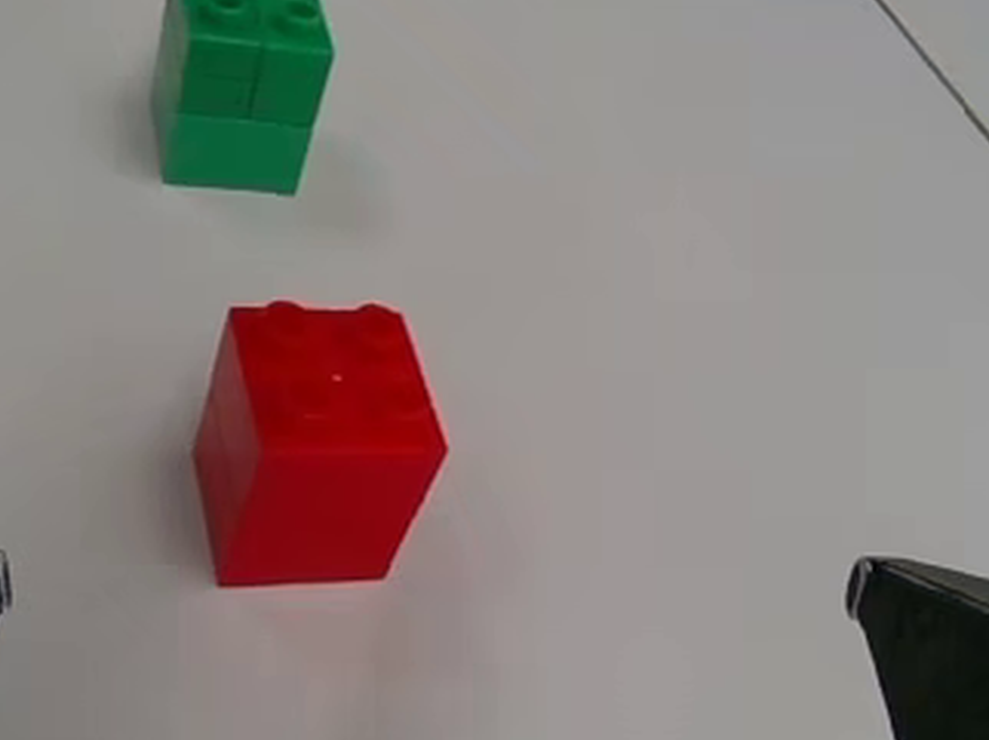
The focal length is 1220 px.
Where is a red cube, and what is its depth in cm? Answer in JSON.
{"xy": [324, 446], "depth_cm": 18.1}
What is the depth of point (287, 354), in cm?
19.0
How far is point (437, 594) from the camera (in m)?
0.22
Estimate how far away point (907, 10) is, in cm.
42.5
